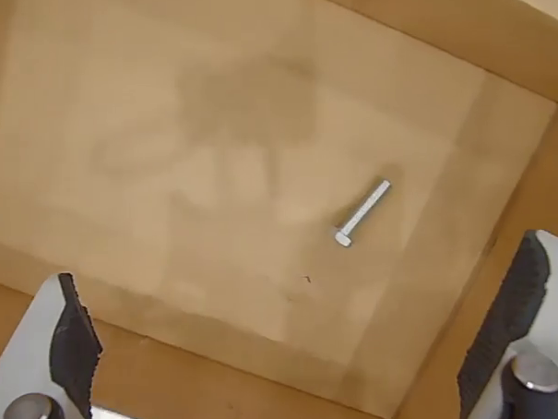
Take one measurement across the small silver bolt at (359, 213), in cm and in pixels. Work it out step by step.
Actual size ≈ 4.1 cm
Edge pixels: (339, 244), (384, 179)
Apparent size = √((384 − 339)² + (244 − 179)²) = 79 px
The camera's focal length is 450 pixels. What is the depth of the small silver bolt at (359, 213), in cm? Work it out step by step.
Distance from the camera = focal length × actual size / apparent size = 450 × 4.1 / 79 = 23.4 cm
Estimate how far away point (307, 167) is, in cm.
22.8
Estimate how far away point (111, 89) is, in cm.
21.9
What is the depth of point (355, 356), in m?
0.258
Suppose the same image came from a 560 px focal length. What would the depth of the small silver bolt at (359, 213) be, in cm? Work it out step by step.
Distance from the camera = focal length × actual size / apparent size = 560 × 4.1 / 79 = 29.1 cm
